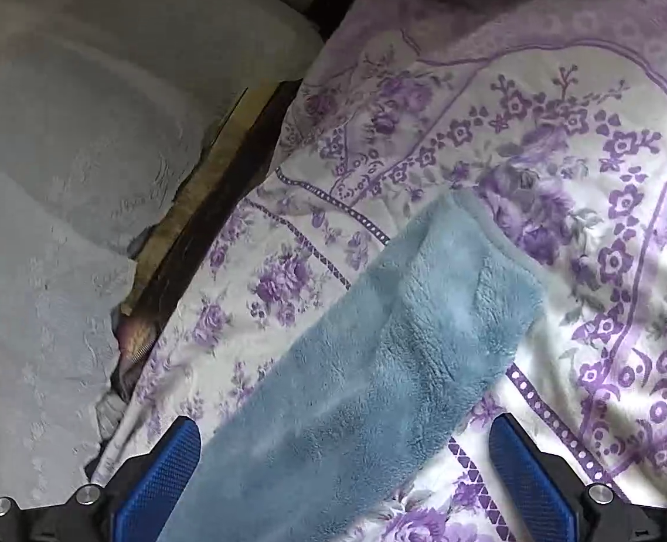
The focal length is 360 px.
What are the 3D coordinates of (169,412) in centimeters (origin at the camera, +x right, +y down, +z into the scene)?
(-16.5, 13.6, 31.3)

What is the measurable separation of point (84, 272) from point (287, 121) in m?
0.37

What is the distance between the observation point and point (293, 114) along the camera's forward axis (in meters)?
0.49

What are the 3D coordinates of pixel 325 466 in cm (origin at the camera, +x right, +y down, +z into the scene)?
(-0.5, 10.3, 17.2)

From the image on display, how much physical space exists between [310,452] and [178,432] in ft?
0.36

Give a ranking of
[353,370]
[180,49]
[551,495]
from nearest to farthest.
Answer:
[551,495] < [353,370] < [180,49]

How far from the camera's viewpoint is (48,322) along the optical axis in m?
0.47

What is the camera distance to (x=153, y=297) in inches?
19.30

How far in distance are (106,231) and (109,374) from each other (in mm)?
252

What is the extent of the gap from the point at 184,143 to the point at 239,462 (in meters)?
0.43

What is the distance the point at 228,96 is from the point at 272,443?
0.47 metres

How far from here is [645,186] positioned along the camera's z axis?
0.10 m

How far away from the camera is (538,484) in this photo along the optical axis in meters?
0.07

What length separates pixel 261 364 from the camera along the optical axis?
0.830ft

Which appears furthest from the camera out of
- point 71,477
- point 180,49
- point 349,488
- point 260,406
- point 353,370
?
point 71,477

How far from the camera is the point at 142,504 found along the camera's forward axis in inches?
2.61

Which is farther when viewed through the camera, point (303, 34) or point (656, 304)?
point (303, 34)

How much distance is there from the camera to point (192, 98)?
46.7 cm

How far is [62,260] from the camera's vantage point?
440 mm

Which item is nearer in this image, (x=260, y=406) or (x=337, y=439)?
(x=337, y=439)

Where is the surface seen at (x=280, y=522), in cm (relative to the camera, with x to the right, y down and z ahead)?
(-3.3, 14.5, 17.2)

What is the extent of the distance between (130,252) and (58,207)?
0.498ft
